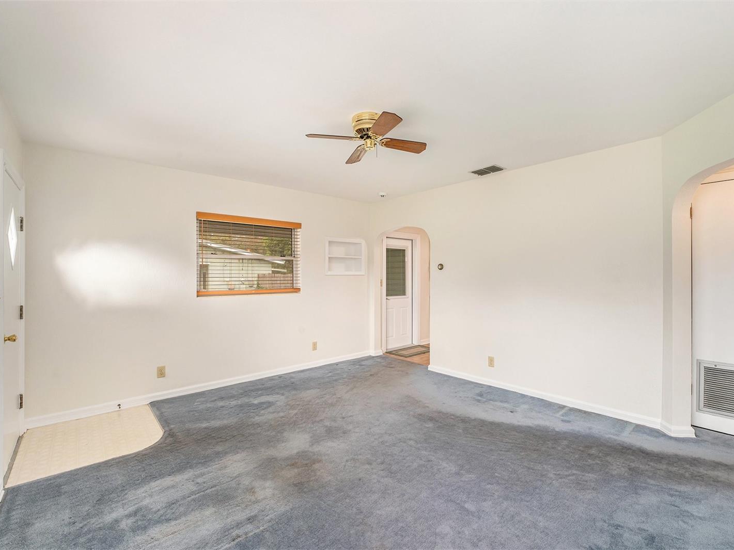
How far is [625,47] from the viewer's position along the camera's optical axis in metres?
1.79

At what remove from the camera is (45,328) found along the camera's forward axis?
3.39 m

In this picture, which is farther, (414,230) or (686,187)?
(414,230)

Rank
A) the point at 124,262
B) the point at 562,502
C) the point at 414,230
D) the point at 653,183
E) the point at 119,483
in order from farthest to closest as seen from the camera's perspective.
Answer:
the point at 414,230 → the point at 124,262 → the point at 653,183 → the point at 119,483 → the point at 562,502

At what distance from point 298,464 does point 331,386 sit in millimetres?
1748

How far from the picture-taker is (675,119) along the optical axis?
2620mm

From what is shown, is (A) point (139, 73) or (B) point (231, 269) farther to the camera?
(B) point (231, 269)

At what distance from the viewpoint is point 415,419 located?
10.8ft

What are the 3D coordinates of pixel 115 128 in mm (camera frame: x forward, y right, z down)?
(2968, -2024, -1188)

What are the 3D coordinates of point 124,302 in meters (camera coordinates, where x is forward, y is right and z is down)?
(3.77, -2.48, 0.28)

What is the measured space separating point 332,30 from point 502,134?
1815mm

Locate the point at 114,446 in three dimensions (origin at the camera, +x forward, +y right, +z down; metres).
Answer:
(2.93, -2.01, 1.37)

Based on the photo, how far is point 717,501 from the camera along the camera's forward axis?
1987mm

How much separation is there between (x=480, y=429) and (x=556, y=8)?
297cm

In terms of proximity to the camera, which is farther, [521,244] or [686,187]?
[521,244]

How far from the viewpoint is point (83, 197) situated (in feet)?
11.7

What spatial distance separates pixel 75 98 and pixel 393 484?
131 inches

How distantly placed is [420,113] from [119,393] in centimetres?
395

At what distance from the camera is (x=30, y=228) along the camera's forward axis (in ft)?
10.9

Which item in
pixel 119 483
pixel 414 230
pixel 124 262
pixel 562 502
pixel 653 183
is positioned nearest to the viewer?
pixel 562 502

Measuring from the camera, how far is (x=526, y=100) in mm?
2372

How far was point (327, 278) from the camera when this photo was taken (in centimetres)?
542

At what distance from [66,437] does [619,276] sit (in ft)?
16.7
